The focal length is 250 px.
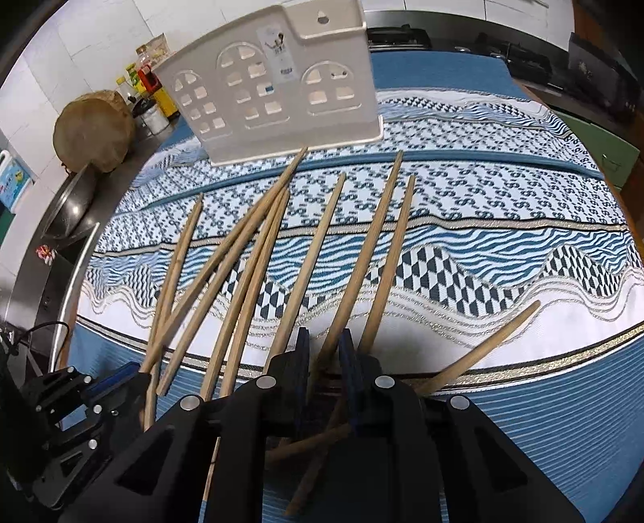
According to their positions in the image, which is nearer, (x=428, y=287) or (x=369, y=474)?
(x=369, y=474)

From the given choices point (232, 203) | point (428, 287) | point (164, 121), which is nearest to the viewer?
point (428, 287)

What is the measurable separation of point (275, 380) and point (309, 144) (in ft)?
0.669

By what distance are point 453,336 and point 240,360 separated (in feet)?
0.408

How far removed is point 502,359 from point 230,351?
163mm

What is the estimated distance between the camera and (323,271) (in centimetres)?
15.5

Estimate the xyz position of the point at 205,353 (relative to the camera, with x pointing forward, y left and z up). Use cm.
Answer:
(14.8, 7.8, -5.4)

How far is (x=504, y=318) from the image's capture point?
0.367ft

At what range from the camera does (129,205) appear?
28.4 centimetres

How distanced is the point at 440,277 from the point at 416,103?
0.222 m

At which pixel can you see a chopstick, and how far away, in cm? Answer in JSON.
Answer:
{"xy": [364, 257], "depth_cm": 14.7}

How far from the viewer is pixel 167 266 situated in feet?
0.645

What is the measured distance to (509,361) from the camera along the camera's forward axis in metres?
0.100

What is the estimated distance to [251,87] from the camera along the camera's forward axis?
0.156m

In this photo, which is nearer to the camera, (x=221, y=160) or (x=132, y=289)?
(x=132, y=289)

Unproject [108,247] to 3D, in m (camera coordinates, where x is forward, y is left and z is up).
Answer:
(0.249, 0.295, 0.036)

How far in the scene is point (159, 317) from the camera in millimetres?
168

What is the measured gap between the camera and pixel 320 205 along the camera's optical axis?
180mm
